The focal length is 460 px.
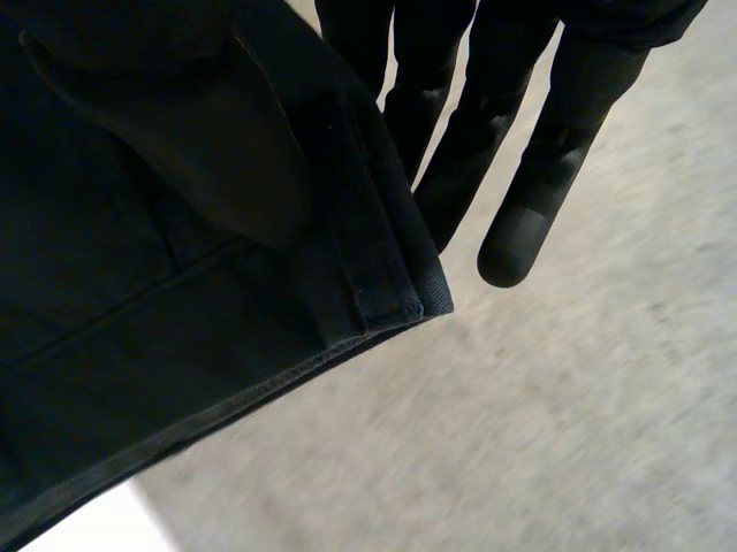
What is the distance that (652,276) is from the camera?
0.74 meters

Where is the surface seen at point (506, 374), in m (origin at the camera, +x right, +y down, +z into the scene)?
(0.227, 0.164, 0.727)

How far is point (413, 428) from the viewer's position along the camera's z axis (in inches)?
28.36

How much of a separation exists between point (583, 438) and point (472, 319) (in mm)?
251

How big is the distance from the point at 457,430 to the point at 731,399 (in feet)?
1.43

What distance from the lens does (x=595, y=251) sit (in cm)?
75.1

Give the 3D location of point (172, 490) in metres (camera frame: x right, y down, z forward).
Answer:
(-0.308, 0.350, 0.721)

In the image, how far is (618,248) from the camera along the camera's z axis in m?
0.75

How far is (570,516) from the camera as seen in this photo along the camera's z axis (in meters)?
0.69

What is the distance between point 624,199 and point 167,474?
882mm

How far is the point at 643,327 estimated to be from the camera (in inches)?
28.73

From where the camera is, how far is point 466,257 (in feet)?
2.49

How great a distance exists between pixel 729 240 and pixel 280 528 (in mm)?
867

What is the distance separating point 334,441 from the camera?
722mm
